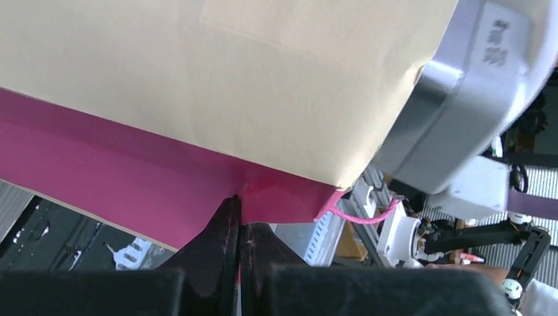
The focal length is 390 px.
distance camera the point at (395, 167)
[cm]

Approx. 12.1 centimeters

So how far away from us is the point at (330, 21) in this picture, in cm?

Approx. 9.1 centimeters

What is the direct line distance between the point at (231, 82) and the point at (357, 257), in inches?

Approx. 33.2 inches

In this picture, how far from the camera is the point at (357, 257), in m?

Approx. 0.882 meters

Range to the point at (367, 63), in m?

Approx. 0.090 meters

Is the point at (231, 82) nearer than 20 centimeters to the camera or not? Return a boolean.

True

